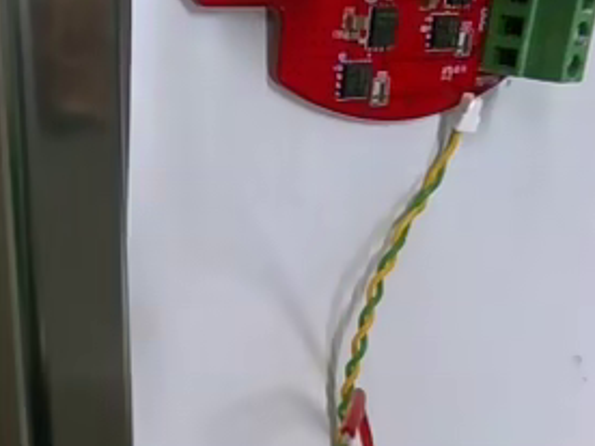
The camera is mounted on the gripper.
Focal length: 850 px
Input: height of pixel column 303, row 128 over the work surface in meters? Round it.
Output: It's 0.00 m up.
